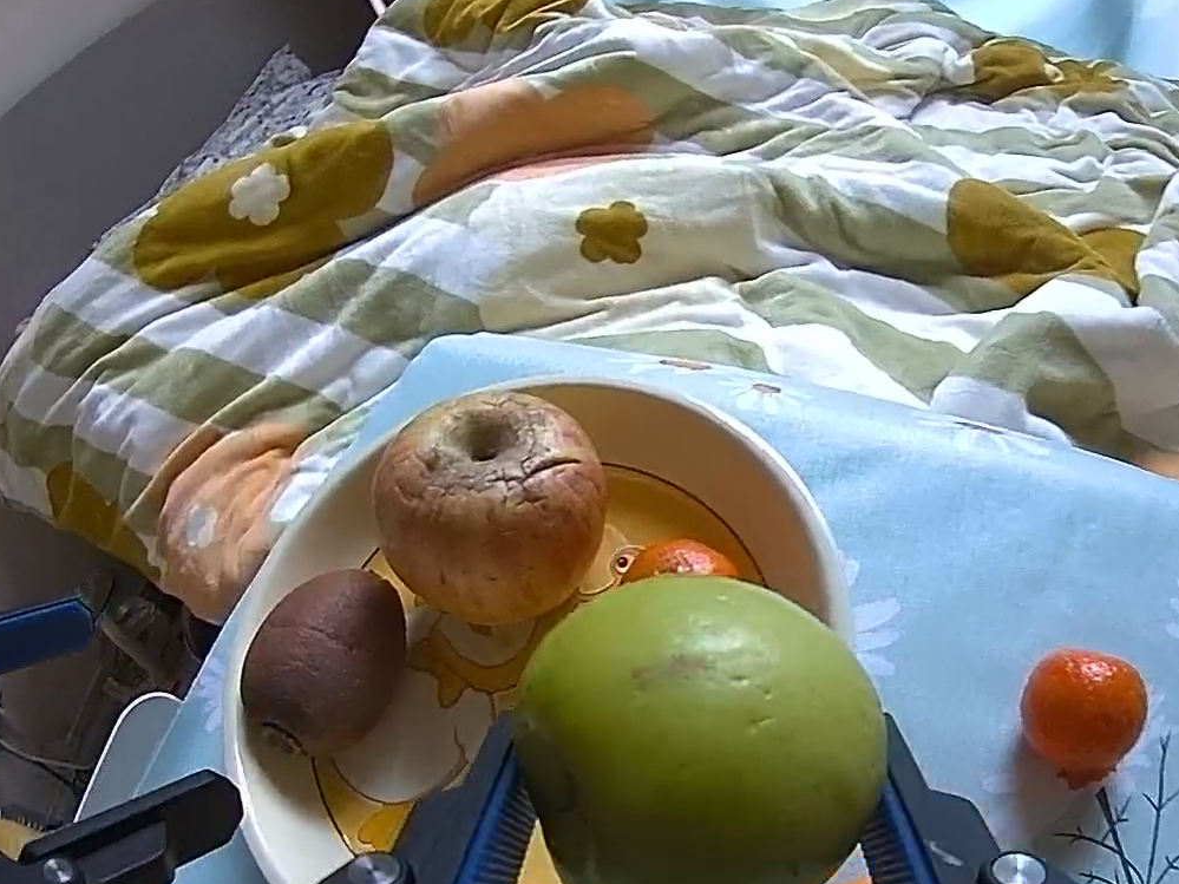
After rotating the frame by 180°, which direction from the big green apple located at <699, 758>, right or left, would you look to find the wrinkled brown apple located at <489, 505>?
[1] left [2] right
[2]

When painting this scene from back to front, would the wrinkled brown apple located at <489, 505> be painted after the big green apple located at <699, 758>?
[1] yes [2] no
[2]

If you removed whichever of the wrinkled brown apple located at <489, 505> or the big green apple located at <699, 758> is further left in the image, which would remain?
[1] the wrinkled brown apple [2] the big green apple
[2]

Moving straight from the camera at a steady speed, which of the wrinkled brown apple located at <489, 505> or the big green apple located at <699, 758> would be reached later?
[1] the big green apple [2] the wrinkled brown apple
[2]

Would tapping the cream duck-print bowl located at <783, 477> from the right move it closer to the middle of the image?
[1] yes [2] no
[1]

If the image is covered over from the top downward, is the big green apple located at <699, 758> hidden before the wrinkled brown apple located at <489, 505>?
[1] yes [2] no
[2]

